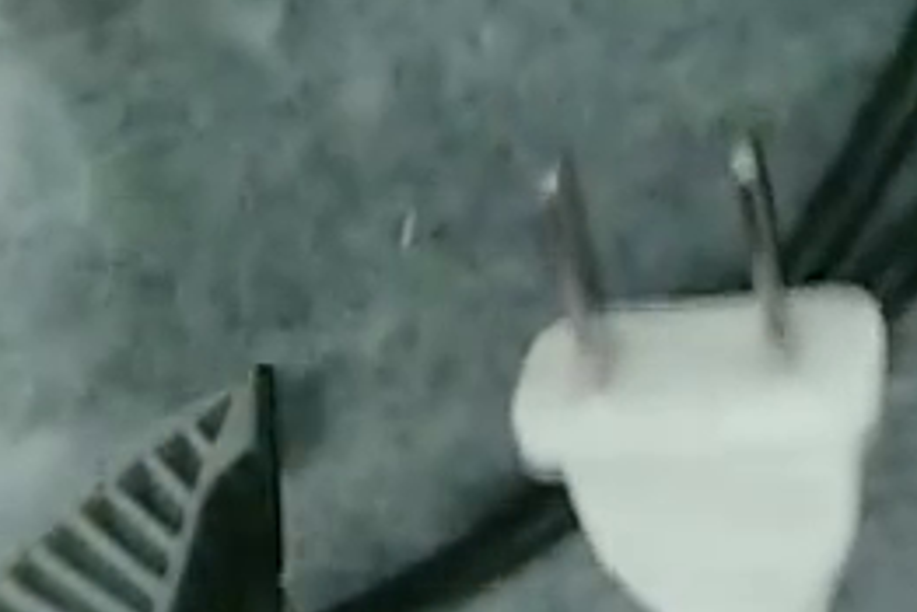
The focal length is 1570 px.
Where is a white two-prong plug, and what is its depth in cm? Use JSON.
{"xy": [705, 428], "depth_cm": 10.6}
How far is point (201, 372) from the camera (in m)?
0.122
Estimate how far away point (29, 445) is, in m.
0.123
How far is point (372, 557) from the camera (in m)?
0.127
